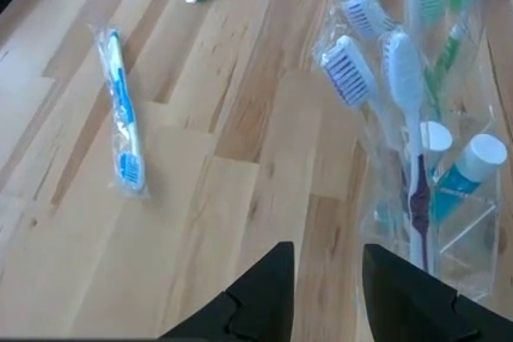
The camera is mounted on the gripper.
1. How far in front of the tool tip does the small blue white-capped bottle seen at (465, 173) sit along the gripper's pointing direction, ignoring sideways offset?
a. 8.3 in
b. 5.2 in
b. 5.2 in
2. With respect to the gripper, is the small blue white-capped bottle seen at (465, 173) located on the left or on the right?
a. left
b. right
b. right
